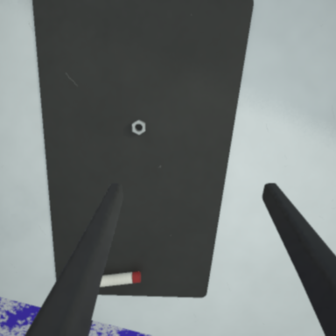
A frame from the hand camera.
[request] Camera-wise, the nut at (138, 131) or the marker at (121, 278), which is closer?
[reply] the nut
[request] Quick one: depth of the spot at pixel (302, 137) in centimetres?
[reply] 34.8 centimeters
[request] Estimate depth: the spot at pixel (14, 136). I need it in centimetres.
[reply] 33.5 centimeters
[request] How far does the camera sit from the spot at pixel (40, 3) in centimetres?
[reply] 28.5 centimeters
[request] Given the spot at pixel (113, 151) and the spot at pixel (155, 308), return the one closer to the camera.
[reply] the spot at pixel (113, 151)
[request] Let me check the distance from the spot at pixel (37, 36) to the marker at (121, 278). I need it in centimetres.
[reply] 35.2 centimeters
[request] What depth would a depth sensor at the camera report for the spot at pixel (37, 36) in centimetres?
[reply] 29.6 centimeters
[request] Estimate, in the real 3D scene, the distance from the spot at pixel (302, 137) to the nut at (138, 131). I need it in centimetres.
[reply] 22.5 centimeters
